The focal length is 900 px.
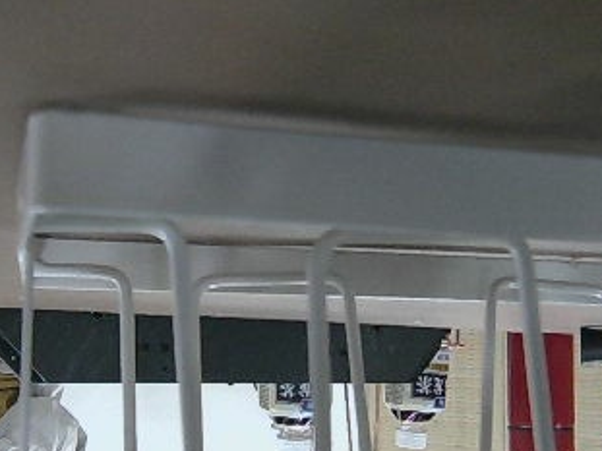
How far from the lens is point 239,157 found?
134 millimetres

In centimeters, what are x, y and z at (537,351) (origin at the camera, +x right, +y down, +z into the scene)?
(4.5, 2.4, 17.3)

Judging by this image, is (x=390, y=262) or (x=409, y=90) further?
(x=390, y=262)

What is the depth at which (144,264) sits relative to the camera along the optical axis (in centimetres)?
25.7

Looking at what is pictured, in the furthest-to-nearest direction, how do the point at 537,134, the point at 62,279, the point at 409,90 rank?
1. the point at 62,279
2. the point at 537,134
3. the point at 409,90

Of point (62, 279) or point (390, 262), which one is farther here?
point (390, 262)

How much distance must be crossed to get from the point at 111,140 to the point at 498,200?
0.062 meters

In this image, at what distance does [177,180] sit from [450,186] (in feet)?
0.142

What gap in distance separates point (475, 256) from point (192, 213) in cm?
16.8

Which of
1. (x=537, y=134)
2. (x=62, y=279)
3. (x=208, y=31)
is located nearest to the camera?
(x=208, y=31)

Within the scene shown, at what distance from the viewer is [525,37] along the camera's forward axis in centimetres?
10.4

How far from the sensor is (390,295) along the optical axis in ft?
0.900

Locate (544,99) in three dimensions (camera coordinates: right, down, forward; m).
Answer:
(0.033, -0.017, 0.127)

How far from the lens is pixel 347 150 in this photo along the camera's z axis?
0.138m

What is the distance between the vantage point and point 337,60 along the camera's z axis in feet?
0.366

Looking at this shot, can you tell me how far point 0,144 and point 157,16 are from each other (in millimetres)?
63

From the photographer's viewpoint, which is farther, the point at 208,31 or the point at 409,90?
the point at 409,90

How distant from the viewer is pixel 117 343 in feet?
1.980

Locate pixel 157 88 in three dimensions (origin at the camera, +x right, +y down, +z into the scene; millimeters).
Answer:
(-19, -18, 121)

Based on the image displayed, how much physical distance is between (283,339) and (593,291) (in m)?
0.393

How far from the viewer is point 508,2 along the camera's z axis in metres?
0.095

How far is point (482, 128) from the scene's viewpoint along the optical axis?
0.142 m

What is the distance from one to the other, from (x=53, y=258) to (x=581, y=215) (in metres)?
0.149
